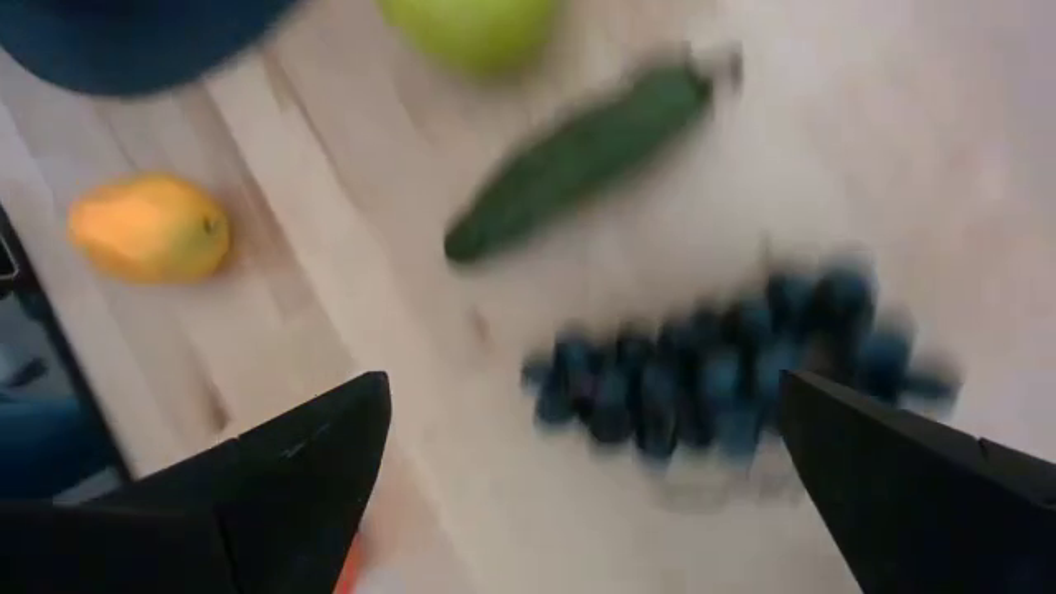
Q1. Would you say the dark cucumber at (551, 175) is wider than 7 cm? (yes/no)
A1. no

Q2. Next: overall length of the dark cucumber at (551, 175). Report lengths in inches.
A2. 5.0

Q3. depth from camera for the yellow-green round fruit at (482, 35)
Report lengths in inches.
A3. 7.6

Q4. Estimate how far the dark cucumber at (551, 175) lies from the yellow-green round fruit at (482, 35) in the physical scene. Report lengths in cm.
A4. 5.7

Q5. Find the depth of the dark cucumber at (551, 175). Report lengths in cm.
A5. 20.9

